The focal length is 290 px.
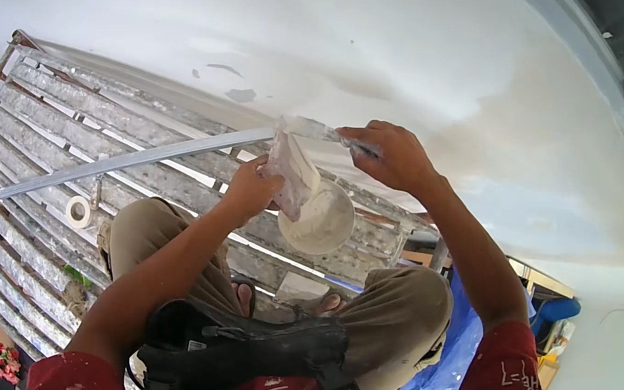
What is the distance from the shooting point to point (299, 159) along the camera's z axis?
51.0 centimetres

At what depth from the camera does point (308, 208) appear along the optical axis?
693 mm

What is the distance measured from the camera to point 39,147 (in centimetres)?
56.6

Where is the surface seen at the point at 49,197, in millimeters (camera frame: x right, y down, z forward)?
(-772, 16, 577)

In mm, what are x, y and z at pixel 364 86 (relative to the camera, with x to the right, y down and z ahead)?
(96, -186, 467)

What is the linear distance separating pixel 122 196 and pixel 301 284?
0.514 meters

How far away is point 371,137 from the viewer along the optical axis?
15.25 inches

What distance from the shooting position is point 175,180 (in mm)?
654

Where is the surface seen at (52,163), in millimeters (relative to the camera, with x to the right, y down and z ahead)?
(-772, -89, 586)

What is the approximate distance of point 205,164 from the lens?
2.155 feet

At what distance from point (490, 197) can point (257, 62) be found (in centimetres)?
72.4

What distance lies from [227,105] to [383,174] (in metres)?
0.644

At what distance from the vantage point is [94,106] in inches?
24.16

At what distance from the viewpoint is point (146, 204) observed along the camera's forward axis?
12.91 inches

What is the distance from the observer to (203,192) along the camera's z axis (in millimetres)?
668

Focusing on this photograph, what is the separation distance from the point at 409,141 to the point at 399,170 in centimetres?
4.3

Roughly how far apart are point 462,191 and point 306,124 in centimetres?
53.6
